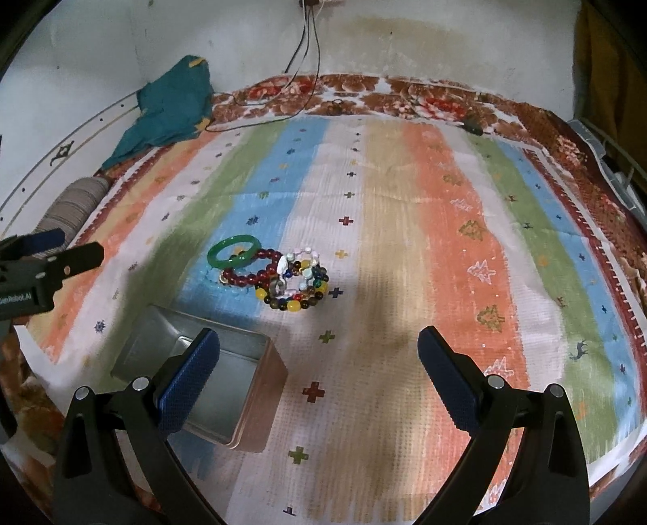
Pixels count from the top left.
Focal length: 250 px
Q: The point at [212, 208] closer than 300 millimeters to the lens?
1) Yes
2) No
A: 2) No
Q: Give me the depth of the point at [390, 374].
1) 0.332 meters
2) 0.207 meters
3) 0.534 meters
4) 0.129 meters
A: 2) 0.207 meters
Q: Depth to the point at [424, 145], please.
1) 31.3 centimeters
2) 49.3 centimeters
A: 2) 49.3 centimeters
